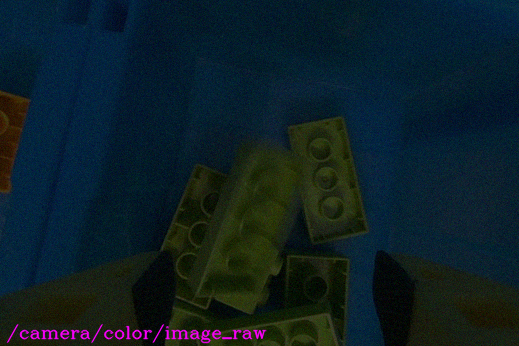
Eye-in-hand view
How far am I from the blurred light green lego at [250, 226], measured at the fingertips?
The fingertips are 70 mm from the blurred light green lego at [250, 226].
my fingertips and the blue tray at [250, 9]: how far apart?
About 95 mm.
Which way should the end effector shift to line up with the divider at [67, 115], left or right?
The answer is left.
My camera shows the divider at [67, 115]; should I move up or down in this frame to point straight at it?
Up.
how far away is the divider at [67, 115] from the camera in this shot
About 102 mm from the camera.
